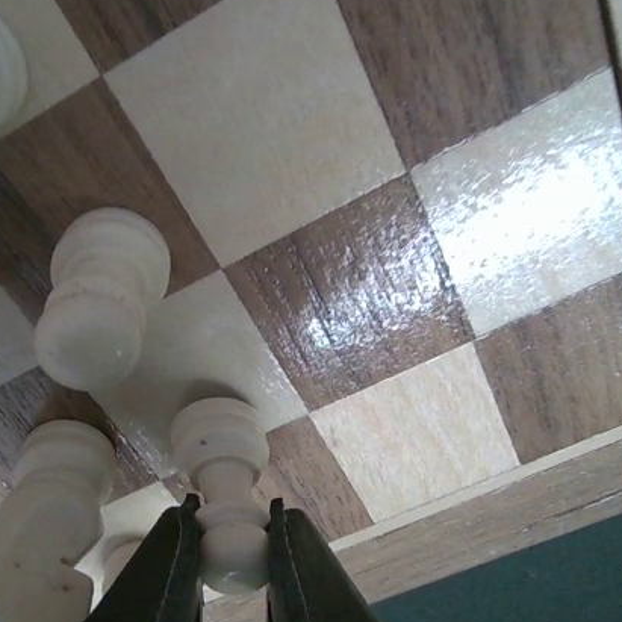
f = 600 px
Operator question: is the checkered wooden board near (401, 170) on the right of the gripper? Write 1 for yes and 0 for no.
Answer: 1
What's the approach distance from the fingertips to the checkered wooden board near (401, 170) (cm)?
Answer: Around 1.1 cm to go.
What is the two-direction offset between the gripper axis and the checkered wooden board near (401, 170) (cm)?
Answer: Go 2.2 cm right and 5.6 cm up.
